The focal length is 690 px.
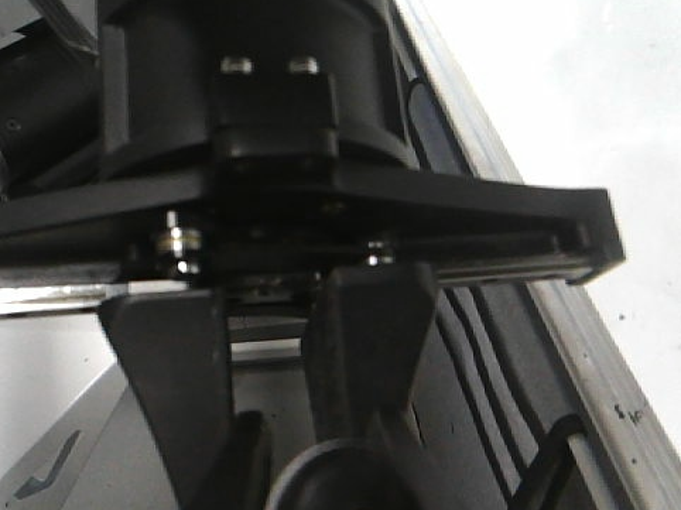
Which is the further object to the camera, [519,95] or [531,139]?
[519,95]

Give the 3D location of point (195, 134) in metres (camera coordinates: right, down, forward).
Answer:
(-0.027, -0.022, 0.127)

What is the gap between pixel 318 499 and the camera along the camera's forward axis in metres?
0.08

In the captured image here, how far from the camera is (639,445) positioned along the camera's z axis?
0.863 ft

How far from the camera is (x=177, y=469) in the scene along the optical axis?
0.420ft

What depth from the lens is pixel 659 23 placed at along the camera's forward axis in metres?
0.35

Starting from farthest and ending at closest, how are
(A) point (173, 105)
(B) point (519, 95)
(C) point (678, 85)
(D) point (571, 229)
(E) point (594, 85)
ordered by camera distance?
(B) point (519, 95)
(E) point (594, 85)
(C) point (678, 85)
(D) point (571, 229)
(A) point (173, 105)

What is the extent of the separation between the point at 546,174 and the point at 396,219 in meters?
0.24

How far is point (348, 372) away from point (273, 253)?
29 millimetres

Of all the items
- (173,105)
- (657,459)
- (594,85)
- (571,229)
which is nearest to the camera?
(173,105)

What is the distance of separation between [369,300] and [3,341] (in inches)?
14.21

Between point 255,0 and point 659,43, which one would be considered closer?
point 255,0

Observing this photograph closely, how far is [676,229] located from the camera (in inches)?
11.65

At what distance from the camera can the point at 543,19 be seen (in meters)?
0.42

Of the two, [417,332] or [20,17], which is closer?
[417,332]

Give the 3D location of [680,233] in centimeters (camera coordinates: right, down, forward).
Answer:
(13.9, -0.9, 29.3)

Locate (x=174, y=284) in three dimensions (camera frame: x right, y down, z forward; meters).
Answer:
(-0.033, 0.006, 0.137)

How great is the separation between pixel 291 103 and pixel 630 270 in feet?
0.74

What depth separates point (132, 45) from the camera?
144 mm

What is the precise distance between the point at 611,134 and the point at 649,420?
143 millimetres

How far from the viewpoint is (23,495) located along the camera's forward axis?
0.41 m

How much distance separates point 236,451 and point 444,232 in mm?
76

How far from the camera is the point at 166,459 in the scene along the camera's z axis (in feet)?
0.42
